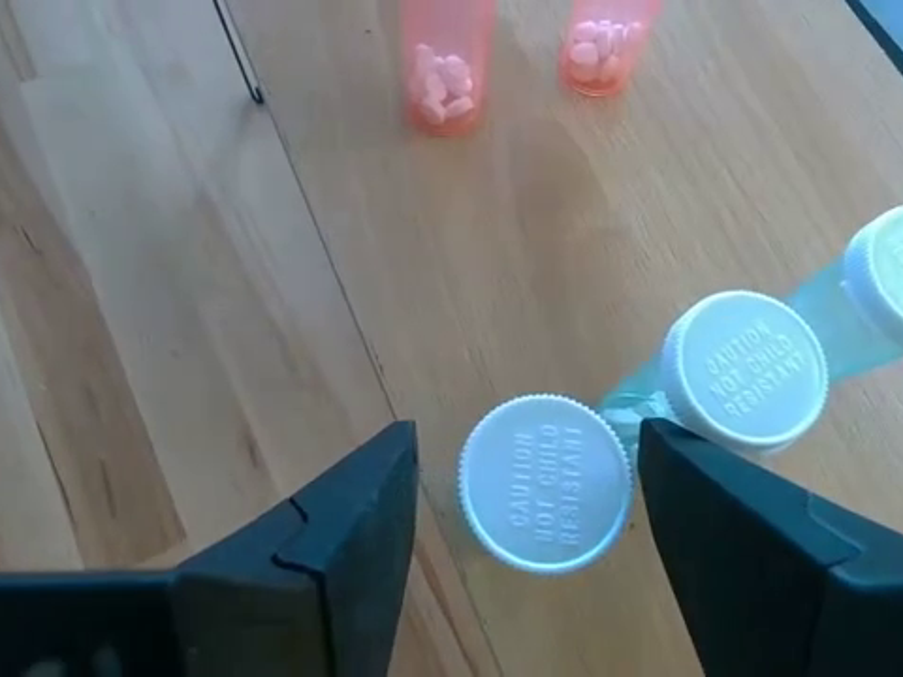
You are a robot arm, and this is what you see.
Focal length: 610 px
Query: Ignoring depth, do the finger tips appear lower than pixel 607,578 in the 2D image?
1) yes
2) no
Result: 2)
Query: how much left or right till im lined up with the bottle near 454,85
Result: Left: 0.018 m
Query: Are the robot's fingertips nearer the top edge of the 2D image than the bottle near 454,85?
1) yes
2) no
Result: 2)
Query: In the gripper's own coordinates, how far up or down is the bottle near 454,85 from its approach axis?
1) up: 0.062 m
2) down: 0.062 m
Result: 1)
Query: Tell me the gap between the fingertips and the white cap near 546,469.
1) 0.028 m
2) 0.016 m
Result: 2)
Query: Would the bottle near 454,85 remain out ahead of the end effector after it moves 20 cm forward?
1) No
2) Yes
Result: 1)
